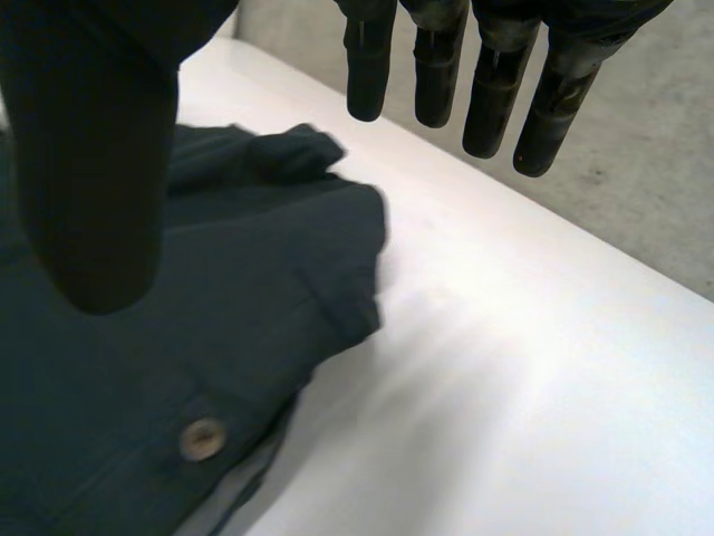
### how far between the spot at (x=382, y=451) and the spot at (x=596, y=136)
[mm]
About 535mm, straight-line.

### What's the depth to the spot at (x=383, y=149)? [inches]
Roughly 25.8in from the viewpoint.

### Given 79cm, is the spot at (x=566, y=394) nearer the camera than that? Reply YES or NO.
YES

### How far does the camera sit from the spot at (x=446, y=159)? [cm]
Close to 70.0cm.

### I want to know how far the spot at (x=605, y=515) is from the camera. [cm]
Roughly 26.1cm.

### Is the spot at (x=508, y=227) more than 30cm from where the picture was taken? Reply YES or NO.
YES

